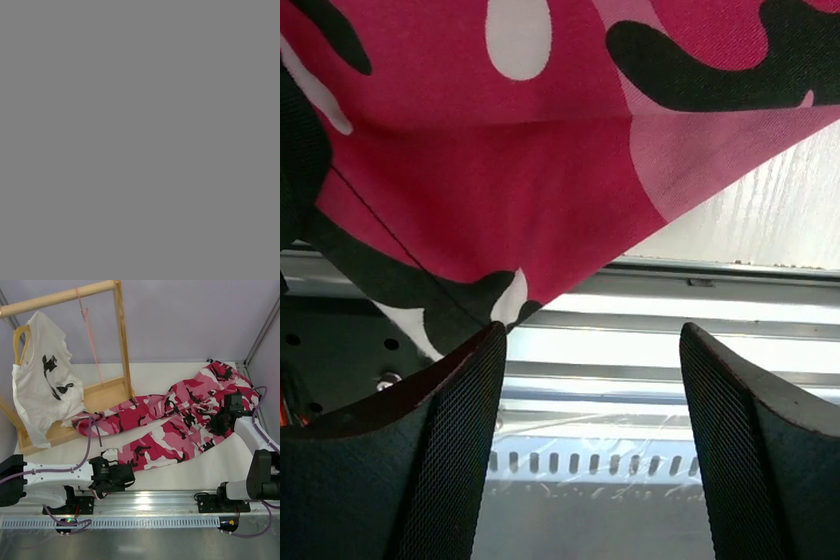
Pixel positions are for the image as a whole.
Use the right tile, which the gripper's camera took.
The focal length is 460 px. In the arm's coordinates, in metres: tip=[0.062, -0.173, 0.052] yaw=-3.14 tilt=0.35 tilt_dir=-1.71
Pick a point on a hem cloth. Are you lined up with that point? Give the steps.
Hem cloth: at (496, 153)
Spot straight below the gripper: (586, 280)
Error right in the picture: about -0.030 m
Error up in the picture: about 0.051 m
Picture right, in the arm's axes = (cos(yaw), sin(yaw)) = (cos(-3.14), sin(-3.14)) = (-1.000, -0.002)
Picture up, in the arm's axes = (-sin(yaw), cos(yaw)) = (0.002, -1.000)
Move = error right * picture right + error up * picture up = -0.030 * (-1.000, -0.002) + 0.051 * (0.002, -1.000) = (0.030, -0.051) m
Goal = tip + move = (0.062, -0.173) + (0.030, -0.051) = (0.092, -0.224) m
Distance to move = sqrt(0.030^2 + (-0.051)^2) = 0.059 m
Lined up (within 0.02 m)? 0.059 >= 0.02, so no
